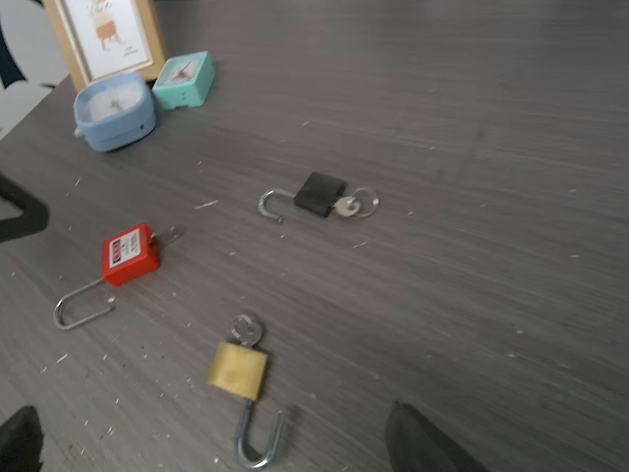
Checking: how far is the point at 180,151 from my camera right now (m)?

0.365m

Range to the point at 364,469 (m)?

0.207m

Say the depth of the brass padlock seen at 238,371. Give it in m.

0.229m

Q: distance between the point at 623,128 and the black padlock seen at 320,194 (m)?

0.204m

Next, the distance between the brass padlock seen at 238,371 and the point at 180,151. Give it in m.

0.238m

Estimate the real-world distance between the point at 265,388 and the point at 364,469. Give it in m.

0.066m

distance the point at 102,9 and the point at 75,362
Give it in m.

0.417m

